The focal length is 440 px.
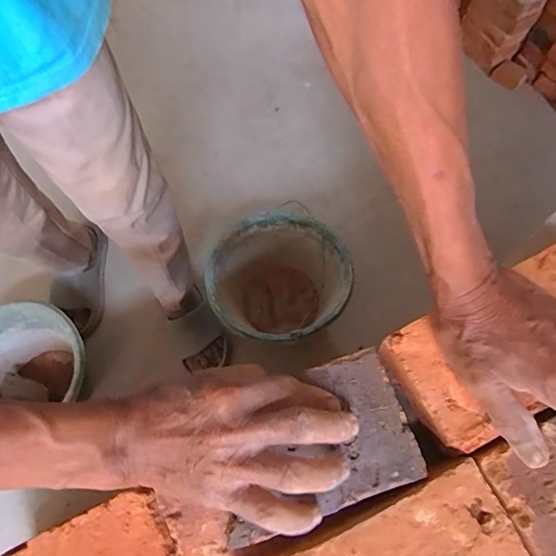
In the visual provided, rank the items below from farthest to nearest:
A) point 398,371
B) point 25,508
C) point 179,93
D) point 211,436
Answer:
point 179,93 → point 25,508 → point 398,371 → point 211,436

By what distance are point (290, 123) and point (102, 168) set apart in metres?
0.765

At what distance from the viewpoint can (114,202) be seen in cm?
59.0

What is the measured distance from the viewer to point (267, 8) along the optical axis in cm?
136.5

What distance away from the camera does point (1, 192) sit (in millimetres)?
569

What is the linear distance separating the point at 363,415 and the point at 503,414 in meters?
0.092

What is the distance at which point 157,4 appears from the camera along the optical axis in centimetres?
135.2

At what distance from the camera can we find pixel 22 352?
2.971 ft

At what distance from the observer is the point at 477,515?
0.957 feet

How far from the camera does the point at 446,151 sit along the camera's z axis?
0.253 metres

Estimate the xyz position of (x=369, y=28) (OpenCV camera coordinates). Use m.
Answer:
(0.046, -0.126, 0.222)

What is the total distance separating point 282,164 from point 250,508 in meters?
0.999

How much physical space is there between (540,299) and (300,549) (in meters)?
0.238

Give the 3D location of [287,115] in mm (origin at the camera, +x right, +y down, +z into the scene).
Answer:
(27, -446, 1208)

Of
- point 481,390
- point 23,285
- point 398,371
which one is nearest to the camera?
point 481,390

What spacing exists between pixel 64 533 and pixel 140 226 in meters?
0.417

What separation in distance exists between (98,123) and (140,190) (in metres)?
0.128

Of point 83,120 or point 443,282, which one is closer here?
point 443,282

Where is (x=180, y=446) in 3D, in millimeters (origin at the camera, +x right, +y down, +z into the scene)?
(-61, 106, 276)

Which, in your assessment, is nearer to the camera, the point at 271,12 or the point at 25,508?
the point at 25,508

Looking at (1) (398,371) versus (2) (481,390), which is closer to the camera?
(2) (481,390)

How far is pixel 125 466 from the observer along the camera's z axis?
0.288 m

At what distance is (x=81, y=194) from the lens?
0.580 meters
